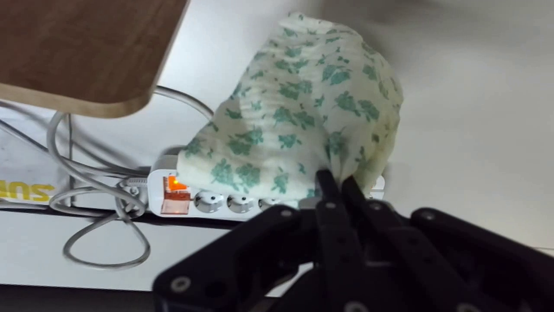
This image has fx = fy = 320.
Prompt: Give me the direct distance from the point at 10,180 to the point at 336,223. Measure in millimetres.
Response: 477 mm

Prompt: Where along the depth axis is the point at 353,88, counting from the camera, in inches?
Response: 6.9 in

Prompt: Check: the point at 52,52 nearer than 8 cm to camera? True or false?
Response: false

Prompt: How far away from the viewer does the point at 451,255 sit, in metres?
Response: 0.111 m

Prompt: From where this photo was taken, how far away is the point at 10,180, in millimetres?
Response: 413 mm

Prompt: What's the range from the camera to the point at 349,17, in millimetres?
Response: 357 mm

